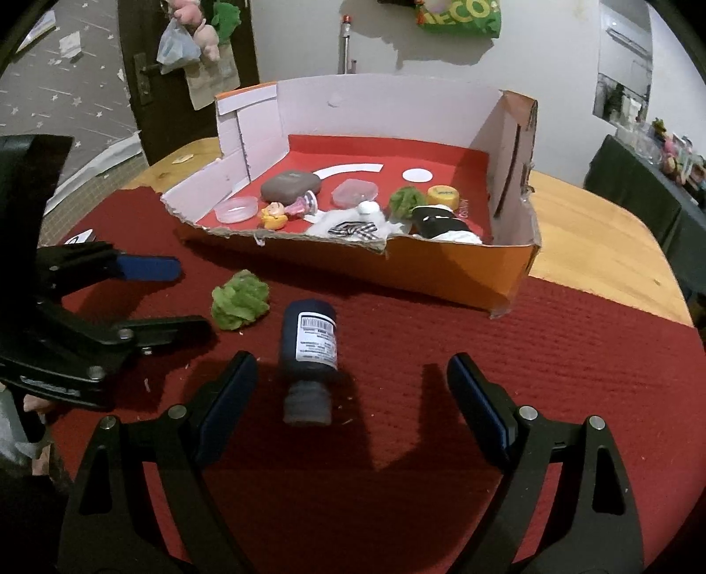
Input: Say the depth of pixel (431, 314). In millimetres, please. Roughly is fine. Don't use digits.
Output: one hundred forty-five millimetres
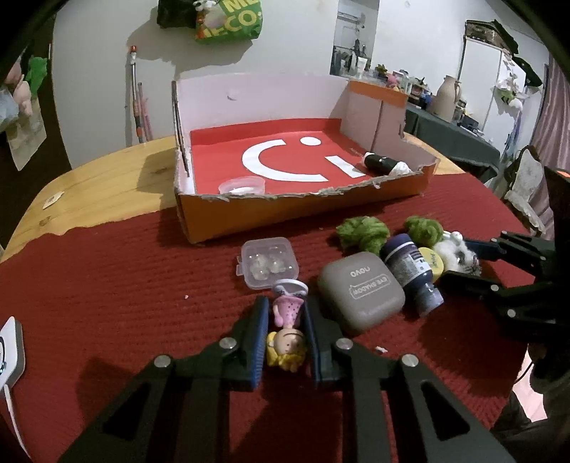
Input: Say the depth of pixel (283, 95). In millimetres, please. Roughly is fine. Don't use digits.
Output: two hundred seventy-four millimetres
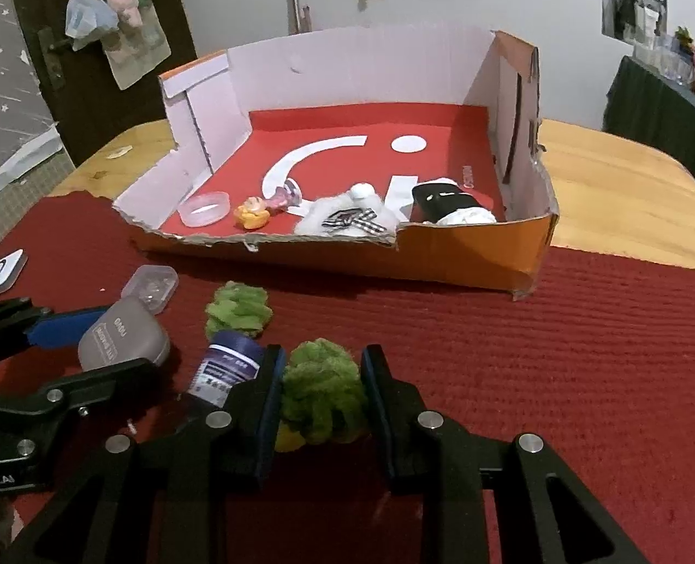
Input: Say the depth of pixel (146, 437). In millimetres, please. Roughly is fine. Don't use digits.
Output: one hundred twenty-eight millimetres
